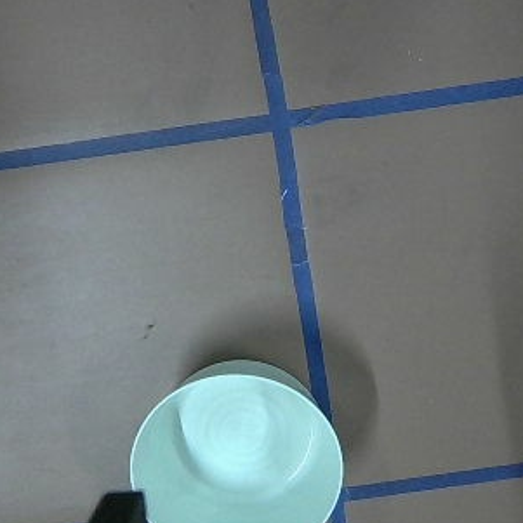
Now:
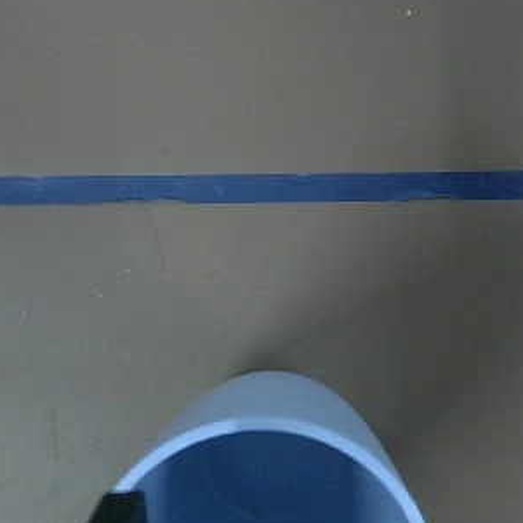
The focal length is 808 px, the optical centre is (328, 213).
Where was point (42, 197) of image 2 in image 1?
out of view
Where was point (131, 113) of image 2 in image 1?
out of view
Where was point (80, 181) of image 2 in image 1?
out of view
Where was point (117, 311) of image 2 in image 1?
out of view
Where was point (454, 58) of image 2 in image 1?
out of view
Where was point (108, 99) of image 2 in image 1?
out of view
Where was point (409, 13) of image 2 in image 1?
out of view
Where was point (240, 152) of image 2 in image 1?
out of view
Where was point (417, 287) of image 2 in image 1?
out of view
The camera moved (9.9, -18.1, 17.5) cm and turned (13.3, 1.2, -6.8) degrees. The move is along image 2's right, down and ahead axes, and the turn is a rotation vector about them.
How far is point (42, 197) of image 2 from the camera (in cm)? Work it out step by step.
Same point in image 1: out of view, so can't triangulate
Depth by eye: about 26.8 cm
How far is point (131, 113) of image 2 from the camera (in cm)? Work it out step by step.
Same point in image 1: out of view, so can't triangulate
Depth by eye: about 26.9 cm
